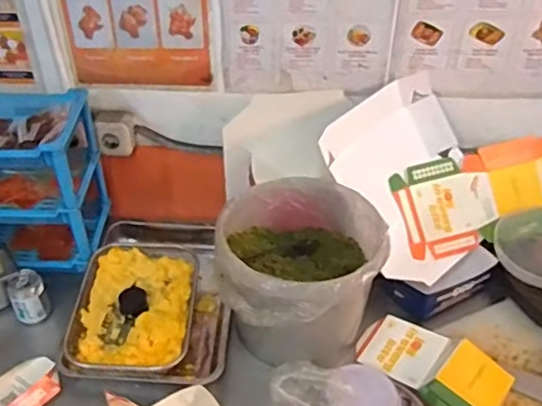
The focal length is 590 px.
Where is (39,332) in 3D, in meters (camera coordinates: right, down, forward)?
(-0.441, 0.247, 1.076)

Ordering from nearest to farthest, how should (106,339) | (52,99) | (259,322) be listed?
(259,322), (106,339), (52,99)

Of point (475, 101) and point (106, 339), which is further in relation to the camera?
point (475, 101)

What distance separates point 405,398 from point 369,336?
126mm

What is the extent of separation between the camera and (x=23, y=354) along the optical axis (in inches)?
41.76

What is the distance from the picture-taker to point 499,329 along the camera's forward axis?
1.073 metres

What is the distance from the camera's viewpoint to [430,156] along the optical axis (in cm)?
116.4

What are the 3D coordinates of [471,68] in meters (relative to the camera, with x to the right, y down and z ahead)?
(0.347, -0.235, 1.097)

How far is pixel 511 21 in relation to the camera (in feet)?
3.435

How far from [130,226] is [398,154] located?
0.559 meters

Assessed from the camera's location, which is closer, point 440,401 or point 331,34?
point 440,401

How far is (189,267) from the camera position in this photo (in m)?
1.134

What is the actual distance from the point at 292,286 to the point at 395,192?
0.371 m

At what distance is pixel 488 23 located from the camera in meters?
1.052

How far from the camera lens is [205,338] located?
1.079 metres

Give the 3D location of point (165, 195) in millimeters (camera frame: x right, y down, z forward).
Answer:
(-251, -19, 1387)

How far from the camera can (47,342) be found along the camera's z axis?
1.073 meters

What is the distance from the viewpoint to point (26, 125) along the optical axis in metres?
1.038

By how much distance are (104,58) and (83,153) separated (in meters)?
0.199

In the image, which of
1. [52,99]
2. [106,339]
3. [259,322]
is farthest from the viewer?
[52,99]

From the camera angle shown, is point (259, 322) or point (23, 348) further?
point (23, 348)

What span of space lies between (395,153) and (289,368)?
17.61 inches

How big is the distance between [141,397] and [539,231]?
2.571 feet
